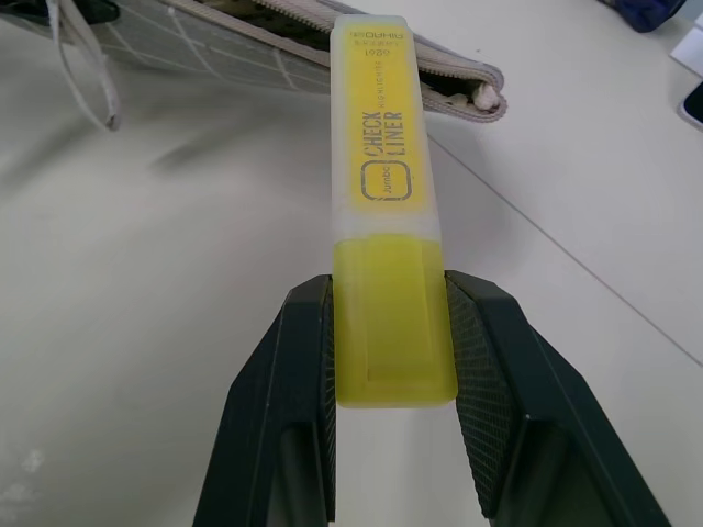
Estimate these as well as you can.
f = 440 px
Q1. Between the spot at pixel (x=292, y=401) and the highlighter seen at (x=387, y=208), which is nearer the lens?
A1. the spot at pixel (x=292, y=401)

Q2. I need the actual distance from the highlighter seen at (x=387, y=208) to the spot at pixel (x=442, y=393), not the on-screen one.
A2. around 4.3 cm

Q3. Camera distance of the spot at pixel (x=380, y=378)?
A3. around 8.4 cm

